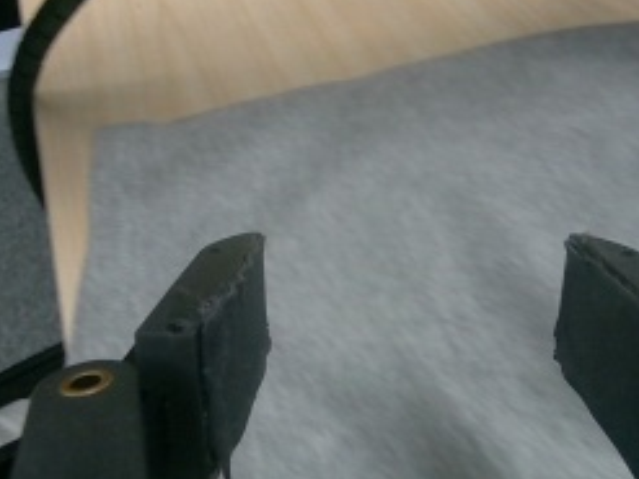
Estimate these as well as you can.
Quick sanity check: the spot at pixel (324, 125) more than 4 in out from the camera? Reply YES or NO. YES
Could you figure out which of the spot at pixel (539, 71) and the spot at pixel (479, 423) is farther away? the spot at pixel (539, 71)
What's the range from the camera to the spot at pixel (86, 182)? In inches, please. 9.0 in
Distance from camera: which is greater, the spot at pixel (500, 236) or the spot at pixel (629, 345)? the spot at pixel (500, 236)
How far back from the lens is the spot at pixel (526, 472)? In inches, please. 5.8 in
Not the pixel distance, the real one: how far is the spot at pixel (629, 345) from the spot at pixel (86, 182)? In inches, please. 8.2 in
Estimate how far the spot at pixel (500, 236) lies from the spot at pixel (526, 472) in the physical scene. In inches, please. 3.0 in
